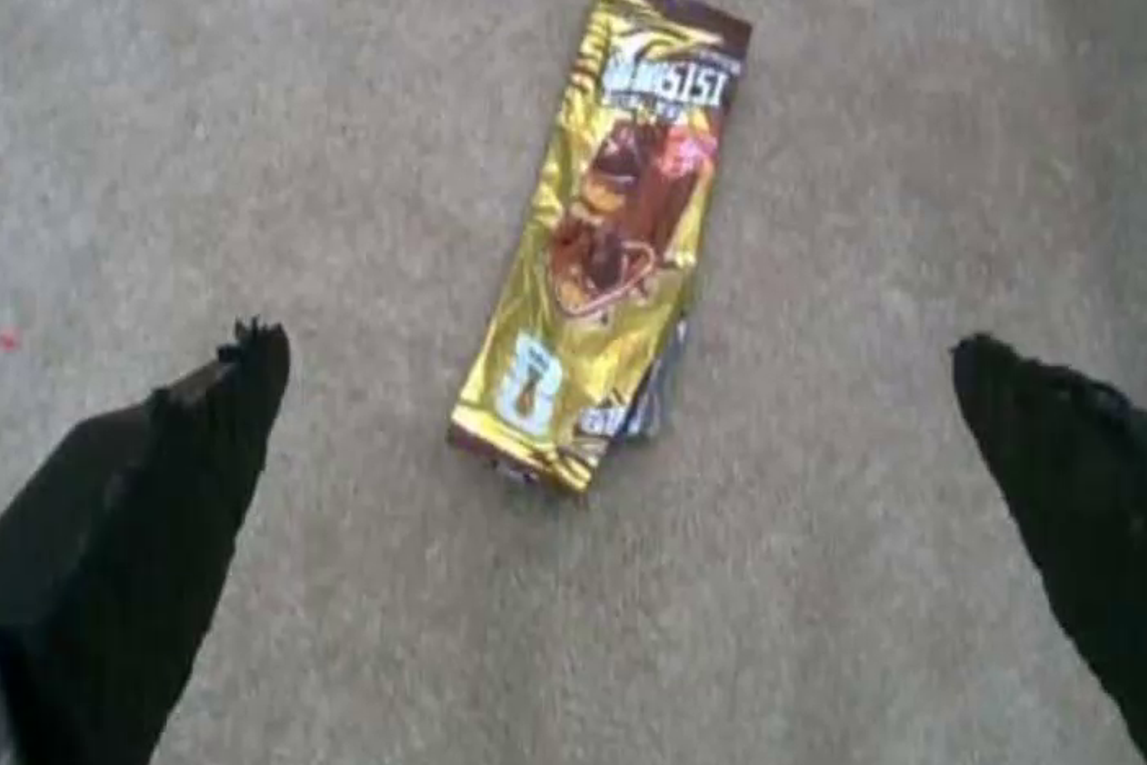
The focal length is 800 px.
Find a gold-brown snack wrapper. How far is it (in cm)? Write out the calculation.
Pixel: (603, 229)
Edge pixels: (534, 477), (695, 0)
Size in pixels = √((695 − 534)² + (477 − 0)²) = 503 px
Actual size ≈ 20.4 cm
Distance from the camera = focal length × actual size / size in pixels = 800 × 20.4 / 503 = 32.4 cm
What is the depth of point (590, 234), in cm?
33.8
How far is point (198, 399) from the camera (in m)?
0.10
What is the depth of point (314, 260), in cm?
33.1
